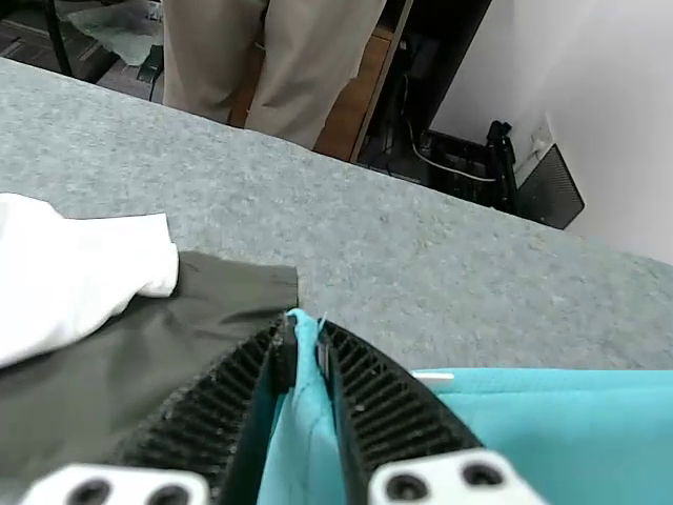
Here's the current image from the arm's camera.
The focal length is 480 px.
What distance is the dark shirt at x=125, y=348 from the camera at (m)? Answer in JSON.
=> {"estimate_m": 0.341}
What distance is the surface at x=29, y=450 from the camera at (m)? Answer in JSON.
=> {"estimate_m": 0.291}
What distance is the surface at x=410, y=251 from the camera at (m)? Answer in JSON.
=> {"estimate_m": 0.441}
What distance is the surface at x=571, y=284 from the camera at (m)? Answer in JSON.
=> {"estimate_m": 0.442}
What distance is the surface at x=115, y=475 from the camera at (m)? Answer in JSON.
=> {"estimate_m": 0.073}
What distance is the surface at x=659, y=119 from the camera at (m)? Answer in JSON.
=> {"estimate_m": 0.826}
